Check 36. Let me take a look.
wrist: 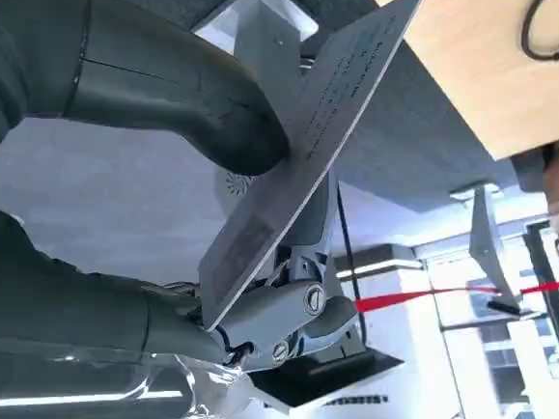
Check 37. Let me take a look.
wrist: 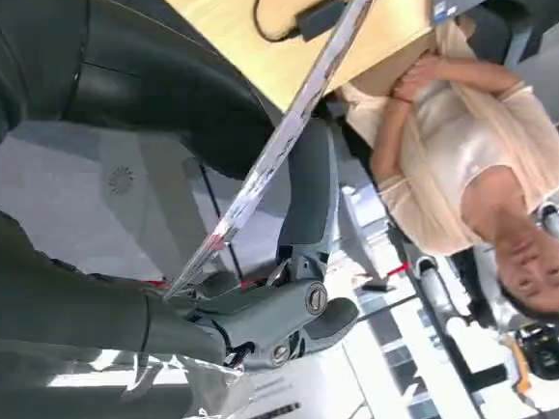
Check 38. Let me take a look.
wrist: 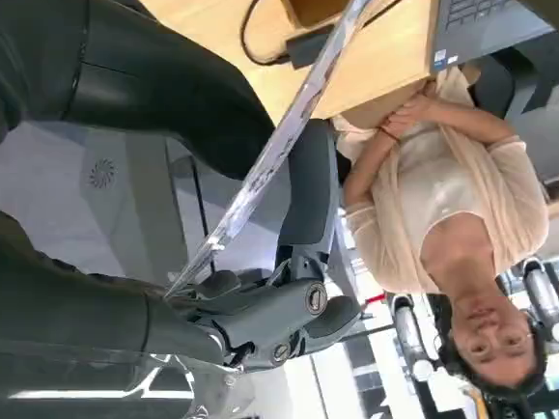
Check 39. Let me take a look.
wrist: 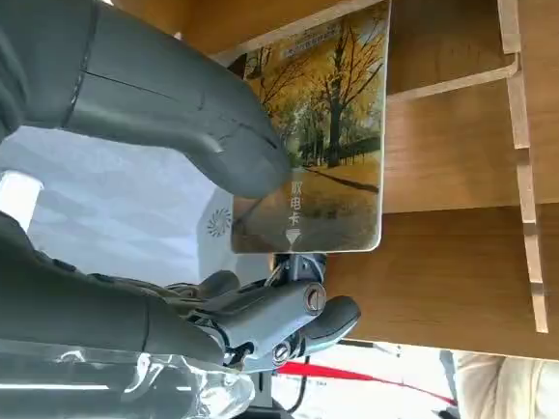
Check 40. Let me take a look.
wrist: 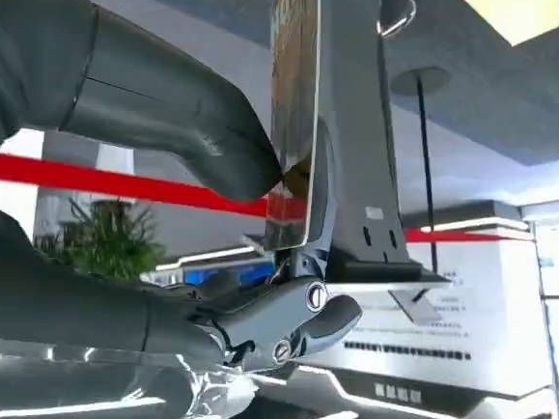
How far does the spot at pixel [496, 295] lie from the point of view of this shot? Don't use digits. four hundred thirty-four centimetres
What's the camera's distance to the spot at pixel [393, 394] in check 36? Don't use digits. four hundred fifty-three centimetres
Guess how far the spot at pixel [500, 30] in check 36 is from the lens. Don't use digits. twenty-nine centimetres
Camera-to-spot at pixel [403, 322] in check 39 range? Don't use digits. twenty-one centimetres
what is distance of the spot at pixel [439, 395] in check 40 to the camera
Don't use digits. four hundred fifty-four centimetres
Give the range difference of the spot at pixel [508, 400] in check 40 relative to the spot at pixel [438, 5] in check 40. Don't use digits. two hundred fifty-three centimetres
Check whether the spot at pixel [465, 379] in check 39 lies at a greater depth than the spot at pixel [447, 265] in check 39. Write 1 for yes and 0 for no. 1
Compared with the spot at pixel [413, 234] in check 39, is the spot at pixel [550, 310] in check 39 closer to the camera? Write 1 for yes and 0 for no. 1
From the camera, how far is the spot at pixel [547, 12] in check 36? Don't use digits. twenty-eight centimetres
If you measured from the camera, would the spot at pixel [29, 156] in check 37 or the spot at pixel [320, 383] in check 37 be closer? the spot at pixel [29, 156] in check 37
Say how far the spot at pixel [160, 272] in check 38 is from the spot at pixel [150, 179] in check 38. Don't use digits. thirty-two centimetres
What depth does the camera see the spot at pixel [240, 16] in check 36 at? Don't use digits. one hundred nineteen centimetres
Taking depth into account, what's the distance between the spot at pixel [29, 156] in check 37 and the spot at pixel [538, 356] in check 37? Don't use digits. two hundred thirty-three centimetres
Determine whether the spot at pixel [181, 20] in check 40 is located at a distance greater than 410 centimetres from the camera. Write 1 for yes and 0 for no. 0
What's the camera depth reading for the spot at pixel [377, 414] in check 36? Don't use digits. four hundred fifty-four centimetres
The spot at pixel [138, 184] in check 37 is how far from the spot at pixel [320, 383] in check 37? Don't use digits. four hundred nineteen centimetres
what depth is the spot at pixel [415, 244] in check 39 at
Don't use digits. twenty-three centimetres
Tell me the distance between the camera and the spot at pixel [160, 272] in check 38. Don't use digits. one hundred fourteen centimetres
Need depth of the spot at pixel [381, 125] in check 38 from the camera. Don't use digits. one hundred five centimetres
